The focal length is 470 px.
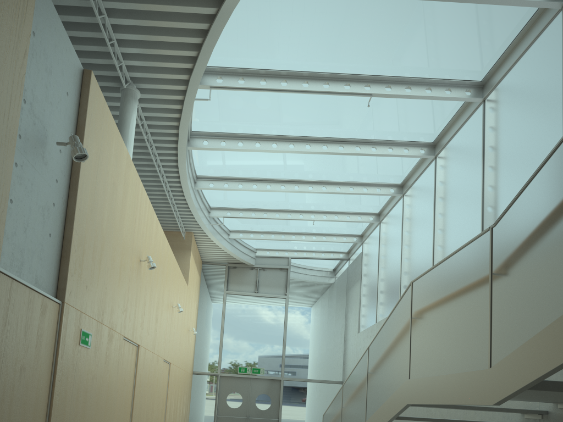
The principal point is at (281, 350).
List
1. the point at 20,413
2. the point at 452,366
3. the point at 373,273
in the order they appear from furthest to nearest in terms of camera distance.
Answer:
the point at 373,273, the point at 452,366, the point at 20,413

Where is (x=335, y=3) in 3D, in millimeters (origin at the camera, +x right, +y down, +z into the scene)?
(620, -3985, 5349)

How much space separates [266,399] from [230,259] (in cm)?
451

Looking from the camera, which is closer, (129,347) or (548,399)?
(548,399)

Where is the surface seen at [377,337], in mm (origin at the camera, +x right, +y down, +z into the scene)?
(1211, -171, 5862)

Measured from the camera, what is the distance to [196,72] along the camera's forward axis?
5.73 meters

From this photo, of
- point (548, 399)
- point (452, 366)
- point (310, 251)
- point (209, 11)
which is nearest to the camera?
point (452, 366)

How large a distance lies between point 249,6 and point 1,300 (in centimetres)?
463

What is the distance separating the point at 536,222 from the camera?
2768mm

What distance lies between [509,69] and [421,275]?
3.80 m

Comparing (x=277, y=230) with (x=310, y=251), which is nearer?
(x=277, y=230)

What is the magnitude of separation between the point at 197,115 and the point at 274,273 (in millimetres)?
7712

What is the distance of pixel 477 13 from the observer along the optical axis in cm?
552

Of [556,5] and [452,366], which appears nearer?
[452,366]

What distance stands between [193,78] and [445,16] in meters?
3.12

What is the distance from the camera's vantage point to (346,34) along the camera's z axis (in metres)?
5.84

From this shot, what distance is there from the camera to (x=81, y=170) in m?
3.98

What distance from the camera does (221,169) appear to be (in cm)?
947

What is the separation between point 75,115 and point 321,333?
11493 mm

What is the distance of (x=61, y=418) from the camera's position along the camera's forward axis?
395cm

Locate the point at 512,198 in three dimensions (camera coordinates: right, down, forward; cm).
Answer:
(292, -193, 591)

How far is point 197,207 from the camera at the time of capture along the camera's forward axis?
1027 centimetres

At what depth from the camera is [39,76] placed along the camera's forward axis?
328 cm
